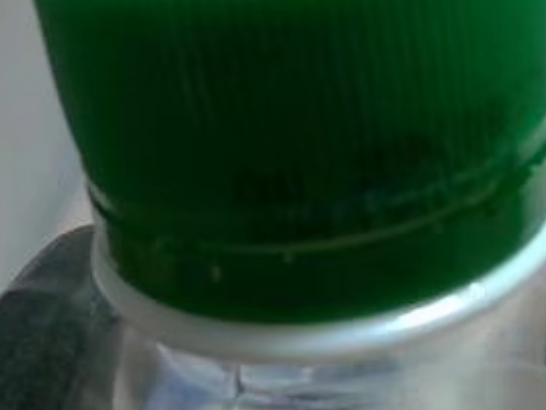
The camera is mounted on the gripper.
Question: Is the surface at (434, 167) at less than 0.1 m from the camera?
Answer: yes

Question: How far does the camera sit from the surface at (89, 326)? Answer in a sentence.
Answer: Looking through the camera, the surface at (89, 326) is about 0.068 m away.

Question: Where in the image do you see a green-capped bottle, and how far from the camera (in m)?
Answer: (321, 304), 0.059 m

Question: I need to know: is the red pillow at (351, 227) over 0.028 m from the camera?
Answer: I can't tell, because I don't see any red pillow.

